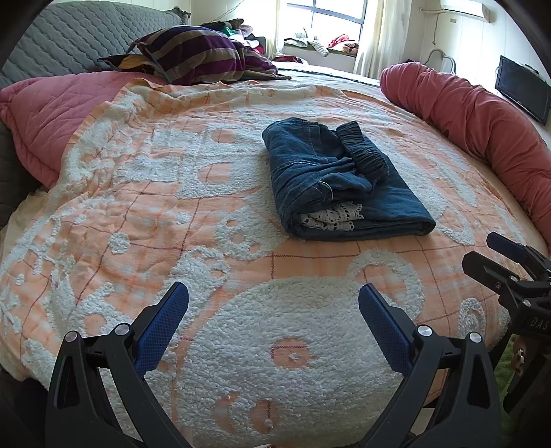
The 3D distance between the point at (x=201, y=248) and the striped pillow @ (x=196, y=55) comes to 0.63 m.
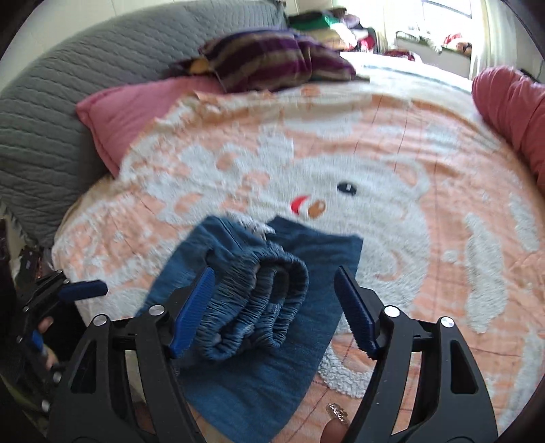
The 3D distance between the pink cushion @ (x=129, y=112) and the pants @ (x=252, y=307) comes to 0.64 m.
